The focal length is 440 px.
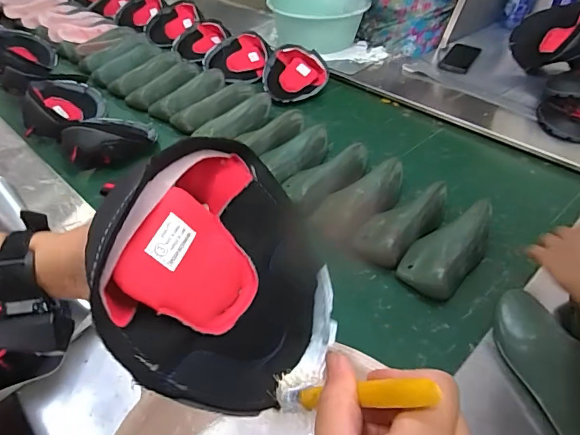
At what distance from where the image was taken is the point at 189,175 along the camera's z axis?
13.65 inches

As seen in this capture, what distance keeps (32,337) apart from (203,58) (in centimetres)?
119.1

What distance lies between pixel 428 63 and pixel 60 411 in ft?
4.095

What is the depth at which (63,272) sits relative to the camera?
1.071ft

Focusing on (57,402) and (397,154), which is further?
(397,154)

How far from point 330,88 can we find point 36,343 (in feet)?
3.602

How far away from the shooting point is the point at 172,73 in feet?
3.880

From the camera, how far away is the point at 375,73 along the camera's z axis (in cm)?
134.6

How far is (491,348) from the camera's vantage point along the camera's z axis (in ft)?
2.036

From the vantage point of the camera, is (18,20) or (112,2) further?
(112,2)

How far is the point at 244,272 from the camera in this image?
33.2 cm

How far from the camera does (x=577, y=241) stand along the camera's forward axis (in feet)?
2.034

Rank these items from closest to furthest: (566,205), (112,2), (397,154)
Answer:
(566,205)
(397,154)
(112,2)

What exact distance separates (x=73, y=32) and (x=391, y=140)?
1093mm

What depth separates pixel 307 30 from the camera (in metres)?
1.596

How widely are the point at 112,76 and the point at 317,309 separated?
1.141m

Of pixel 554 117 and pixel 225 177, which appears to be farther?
pixel 554 117

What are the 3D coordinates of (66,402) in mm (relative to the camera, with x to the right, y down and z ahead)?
(-270, 222, 505)

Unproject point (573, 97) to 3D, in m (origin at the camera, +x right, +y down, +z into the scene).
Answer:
(0.654, -0.281, 1.093)

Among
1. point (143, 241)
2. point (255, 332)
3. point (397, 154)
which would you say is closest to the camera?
point (143, 241)

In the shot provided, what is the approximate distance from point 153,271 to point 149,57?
1.146m

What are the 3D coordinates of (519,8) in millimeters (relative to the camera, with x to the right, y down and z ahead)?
(742, -687, 1518)

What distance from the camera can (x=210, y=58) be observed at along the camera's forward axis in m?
1.309
